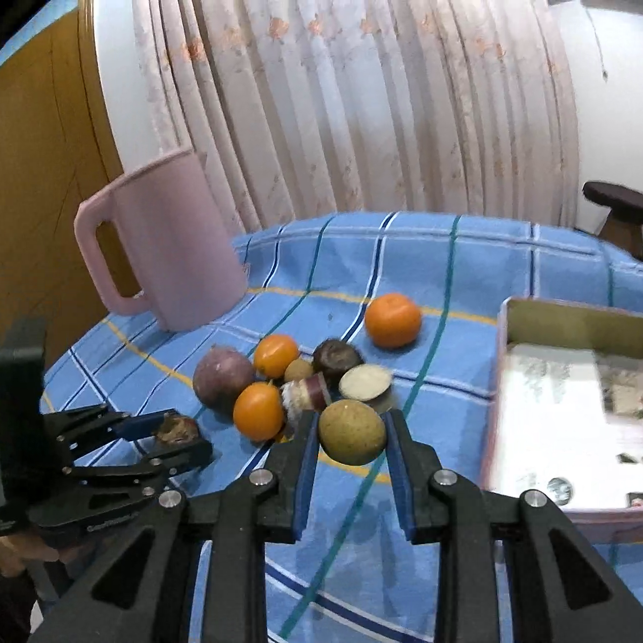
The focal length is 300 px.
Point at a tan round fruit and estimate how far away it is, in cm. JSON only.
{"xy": [352, 434], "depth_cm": 10.7}
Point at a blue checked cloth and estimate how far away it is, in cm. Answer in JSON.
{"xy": [352, 581], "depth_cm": 11.7}
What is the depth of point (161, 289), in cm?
31.5
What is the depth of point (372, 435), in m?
0.11
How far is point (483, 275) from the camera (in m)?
0.25
